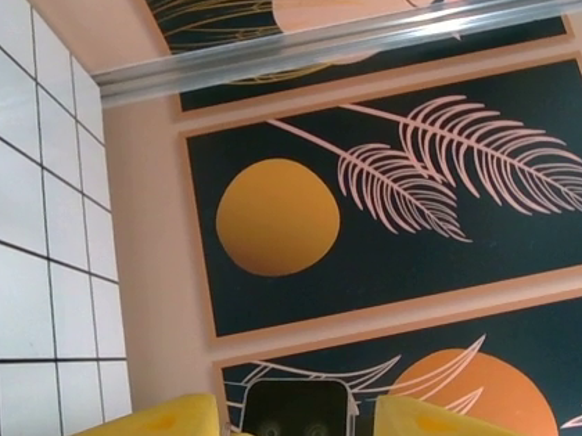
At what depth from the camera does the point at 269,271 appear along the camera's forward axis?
30.92 inches

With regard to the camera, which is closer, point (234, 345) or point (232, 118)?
point (234, 345)

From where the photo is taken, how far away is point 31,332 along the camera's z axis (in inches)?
19.12

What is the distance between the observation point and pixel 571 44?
845 mm

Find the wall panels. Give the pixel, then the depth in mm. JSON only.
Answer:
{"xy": [402, 204], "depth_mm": 798}

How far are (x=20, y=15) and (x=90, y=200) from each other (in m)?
0.224

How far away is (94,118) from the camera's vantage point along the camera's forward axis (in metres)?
0.766

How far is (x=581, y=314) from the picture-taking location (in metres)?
0.744

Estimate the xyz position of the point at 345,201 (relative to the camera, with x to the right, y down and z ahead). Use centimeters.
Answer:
(8.0, -2.4, 80.5)

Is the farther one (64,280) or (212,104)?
(212,104)

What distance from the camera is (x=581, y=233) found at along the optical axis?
2.532 feet

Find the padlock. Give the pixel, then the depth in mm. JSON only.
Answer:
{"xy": [298, 417], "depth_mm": 203}

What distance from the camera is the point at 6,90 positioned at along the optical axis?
52.5 centimetres

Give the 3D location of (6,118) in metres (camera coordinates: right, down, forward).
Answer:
(-0.270, -0.094, 0.515)

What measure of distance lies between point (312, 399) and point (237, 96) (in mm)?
707

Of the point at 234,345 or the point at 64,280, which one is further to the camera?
the point at 234,345

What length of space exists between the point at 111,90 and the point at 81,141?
176 millimetres

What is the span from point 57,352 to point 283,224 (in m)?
0.370

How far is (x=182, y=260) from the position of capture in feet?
2.595
